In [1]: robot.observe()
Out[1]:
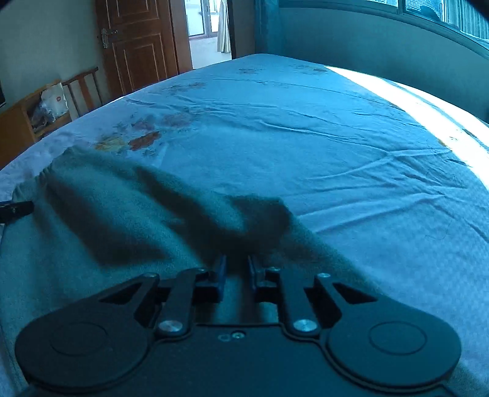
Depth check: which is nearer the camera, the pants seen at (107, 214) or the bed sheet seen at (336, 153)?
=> Going with the pants.
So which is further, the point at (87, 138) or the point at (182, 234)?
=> The point at (87, 138) is the more distant one.
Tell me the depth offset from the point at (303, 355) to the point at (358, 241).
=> Looks like 4.7 inches.
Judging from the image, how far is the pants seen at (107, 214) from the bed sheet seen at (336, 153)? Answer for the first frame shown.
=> 10.2 inches or so.
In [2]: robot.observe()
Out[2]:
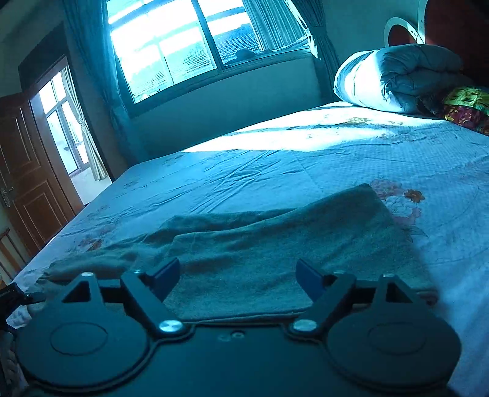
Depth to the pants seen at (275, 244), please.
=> I'd say 10.0 inches.
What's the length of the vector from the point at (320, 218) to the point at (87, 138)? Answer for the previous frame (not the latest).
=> About 18.8 inches.
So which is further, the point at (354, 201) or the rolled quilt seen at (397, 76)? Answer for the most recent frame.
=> The rolled quilt seen at (397, 76).
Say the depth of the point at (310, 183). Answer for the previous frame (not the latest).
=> Roughly 8.7 inches.
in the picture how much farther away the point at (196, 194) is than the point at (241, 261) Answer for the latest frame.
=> Close to 10.3 inches.
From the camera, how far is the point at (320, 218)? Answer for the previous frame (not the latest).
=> Somewhere near 7.3 inches.
